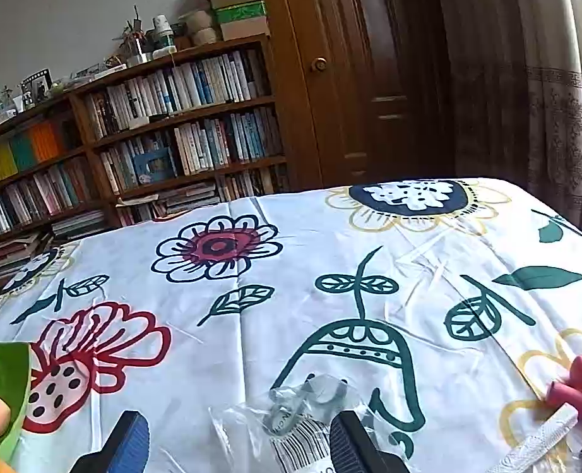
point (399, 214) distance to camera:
44 cm.
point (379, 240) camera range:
39 cm.
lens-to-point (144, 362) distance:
27 cm.
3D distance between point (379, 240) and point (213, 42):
138 cm.
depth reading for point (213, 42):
144 cm.
